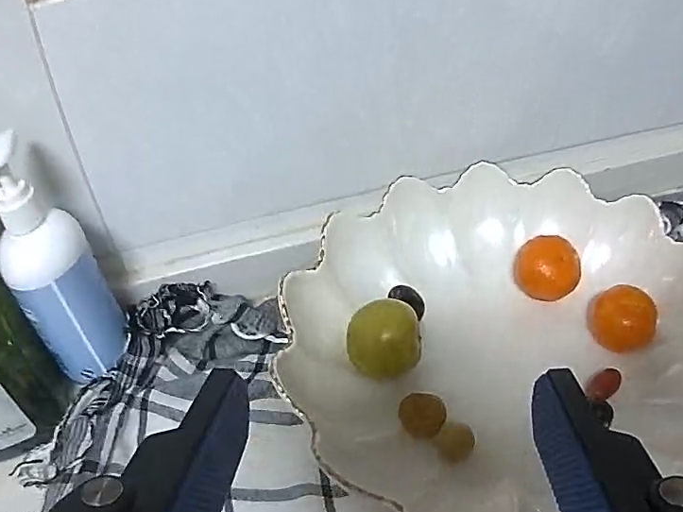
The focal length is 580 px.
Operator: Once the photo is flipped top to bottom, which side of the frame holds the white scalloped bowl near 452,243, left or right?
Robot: Right.
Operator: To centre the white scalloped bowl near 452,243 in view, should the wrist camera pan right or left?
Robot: Right.
